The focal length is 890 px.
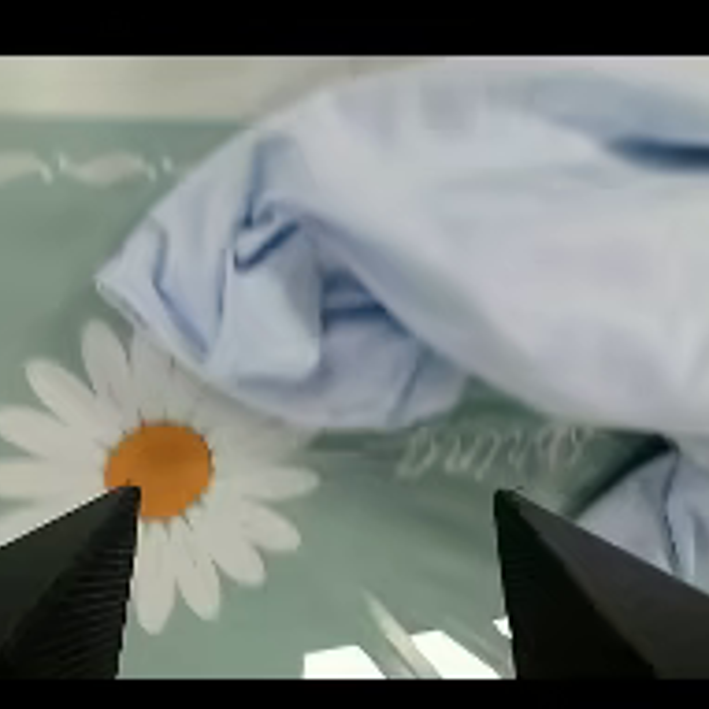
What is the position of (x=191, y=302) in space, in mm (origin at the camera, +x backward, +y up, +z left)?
(-305, 18, 56)

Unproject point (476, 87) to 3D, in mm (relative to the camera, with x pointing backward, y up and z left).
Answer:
(-351, 104, -47)

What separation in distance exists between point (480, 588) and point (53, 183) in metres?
0.229

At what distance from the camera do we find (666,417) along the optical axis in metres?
0.399

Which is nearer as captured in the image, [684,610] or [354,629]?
[684,610]

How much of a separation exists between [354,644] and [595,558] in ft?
0.873

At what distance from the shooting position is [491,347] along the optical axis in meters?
0.356

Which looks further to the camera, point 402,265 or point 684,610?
point 402,265

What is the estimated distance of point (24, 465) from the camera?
286 mm

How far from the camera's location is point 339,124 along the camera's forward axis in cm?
32.8

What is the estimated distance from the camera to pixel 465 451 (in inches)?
14.14

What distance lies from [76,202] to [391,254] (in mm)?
116

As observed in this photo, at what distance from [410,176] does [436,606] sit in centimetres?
17.2

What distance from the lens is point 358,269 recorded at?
333 mm

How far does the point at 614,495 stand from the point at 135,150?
0.248 metres

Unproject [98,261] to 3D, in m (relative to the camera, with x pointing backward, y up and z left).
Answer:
(-0.291, 0.031, 0.084)

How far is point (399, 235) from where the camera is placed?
1.107 feet

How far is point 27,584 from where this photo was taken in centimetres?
8.7

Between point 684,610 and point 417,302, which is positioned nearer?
point 684,610

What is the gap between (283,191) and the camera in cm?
31.8

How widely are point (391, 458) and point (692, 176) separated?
0.617 feet
